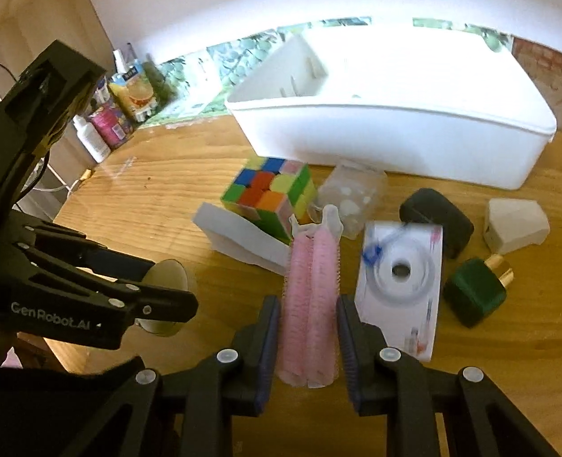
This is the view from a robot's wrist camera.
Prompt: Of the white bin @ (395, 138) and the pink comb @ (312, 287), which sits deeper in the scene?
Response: white bin

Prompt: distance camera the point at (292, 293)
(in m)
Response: 0.118

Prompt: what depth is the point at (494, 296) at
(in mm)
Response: 127

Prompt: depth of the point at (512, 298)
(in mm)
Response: 150

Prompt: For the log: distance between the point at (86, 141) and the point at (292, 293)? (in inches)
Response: 23.0

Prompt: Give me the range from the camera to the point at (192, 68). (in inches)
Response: 19.0

